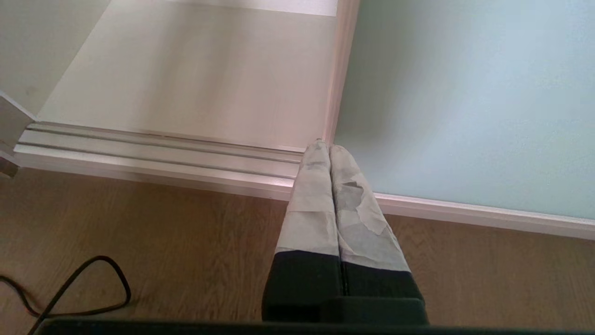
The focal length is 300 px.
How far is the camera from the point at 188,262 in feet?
2.197

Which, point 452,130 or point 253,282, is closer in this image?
point 452,130

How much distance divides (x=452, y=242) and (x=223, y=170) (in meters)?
0.585

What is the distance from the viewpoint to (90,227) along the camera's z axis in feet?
2.296

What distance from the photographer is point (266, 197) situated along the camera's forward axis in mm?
744

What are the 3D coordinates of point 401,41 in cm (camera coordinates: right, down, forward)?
(10.6, -13.5, 30.8)

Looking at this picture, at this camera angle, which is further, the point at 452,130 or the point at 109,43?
the point at 109,43

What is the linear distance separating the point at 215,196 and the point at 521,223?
761mm

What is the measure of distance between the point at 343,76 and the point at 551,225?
28.12 inches

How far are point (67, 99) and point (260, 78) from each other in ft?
1.662

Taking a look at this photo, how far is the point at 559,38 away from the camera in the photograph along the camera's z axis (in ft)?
0.960

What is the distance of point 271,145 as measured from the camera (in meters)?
0.725

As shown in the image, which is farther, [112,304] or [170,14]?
[170,14]

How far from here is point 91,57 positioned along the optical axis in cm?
82.1

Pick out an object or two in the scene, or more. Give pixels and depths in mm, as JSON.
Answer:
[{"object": "floor track", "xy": [158, 149], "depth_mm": 717}]

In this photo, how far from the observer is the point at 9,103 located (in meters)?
0.684

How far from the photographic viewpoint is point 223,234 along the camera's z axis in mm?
701

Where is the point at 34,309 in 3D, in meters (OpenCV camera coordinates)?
(-0.562, 0.292, 0.621)
